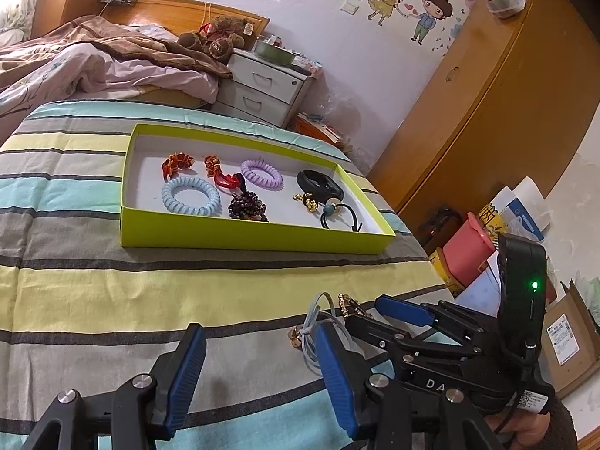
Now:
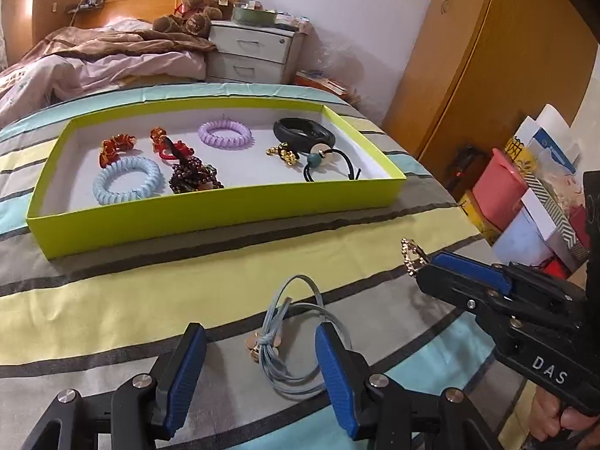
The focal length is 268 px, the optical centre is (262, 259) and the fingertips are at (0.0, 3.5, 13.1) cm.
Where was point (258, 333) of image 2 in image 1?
[297, 328]
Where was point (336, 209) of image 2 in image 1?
[341, 251]
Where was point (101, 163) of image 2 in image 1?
[164, 174]
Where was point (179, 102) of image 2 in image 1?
[225, 136]
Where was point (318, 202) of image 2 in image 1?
[330, 244]
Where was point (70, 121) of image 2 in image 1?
[136, 126]
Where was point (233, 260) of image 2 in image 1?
[275, 276]
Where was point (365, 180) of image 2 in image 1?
[364, 233]
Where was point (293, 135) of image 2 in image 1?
[314, 186]
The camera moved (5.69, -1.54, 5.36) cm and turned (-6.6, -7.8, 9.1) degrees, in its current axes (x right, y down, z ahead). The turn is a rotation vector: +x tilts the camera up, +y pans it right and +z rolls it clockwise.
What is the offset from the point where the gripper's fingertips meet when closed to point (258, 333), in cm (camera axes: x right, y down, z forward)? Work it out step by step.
Match in image 1: (297, 328)
Lens distortion: small
Without the rotation = (297, 328) rotated by (6.6, 7.8, -9.1) degrees = (342, 288)
Disparity in x = 342 - 258 = 84 px
Pixels from centre = 342 - 262 = 80 px
Depth = (focal length · move right - pixels from centre · move ahead) / disparity = (268 · 5.69 - 80 · 5.36) / 84 = (1524.92 - 428.8) / 84 = 1096.12 / 84 = 13.0 cm
Right of the camera = (x - centre x) · depth / focal length = (258 - 262) · 13.0 / 268 = -0.2 cm
Down from the camera = (y - centre y) · depth / focal length = (333 - 259) · 13.0 / 268 = 3.6 cm
From the fingertips = (right, down, depth) - fingertips = (-0.2, 3.6, 13.0) - (0.0, 3.5, 13.1) = (-0.2, 0.1, -0.1) cm
Between the fingers? yes
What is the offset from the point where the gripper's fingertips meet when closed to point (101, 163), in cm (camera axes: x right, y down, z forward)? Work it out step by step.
Match in image 1: (164, 174)
Lens distortion: too large to triangulate
Depth by eye ≈ 18.0 cm
Right of the camera ≈ -13.2 cm
Down from the camera ≈ -7.9 cm
From the fingertips = (right, down, depth) - fingertips = (-13.2, -7.9, 18.0) - (0.0, 3.5, 13.1) = (-13.2, -11.4, 4.9) cm
Between the fingers? no
